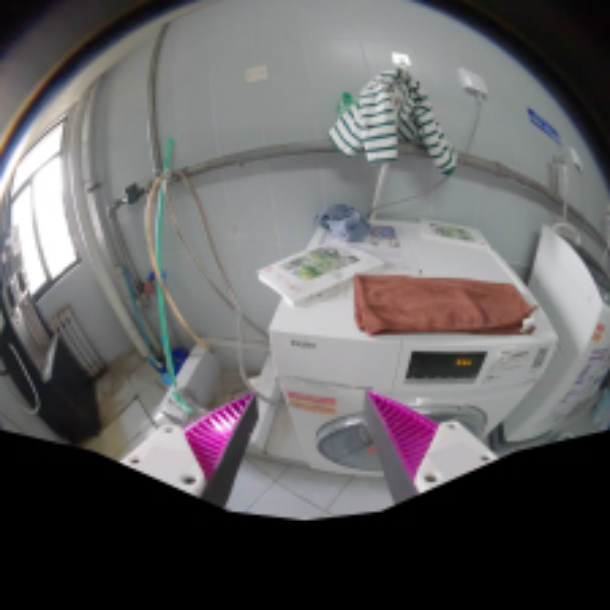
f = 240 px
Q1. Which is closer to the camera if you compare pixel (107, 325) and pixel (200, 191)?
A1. pixel (200, 191)

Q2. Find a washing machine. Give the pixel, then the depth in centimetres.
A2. (409, 363), 33.2 cm

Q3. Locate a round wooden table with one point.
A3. I can't tell, because I don't see any round wooden table.

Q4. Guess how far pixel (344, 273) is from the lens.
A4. 47.9 cm

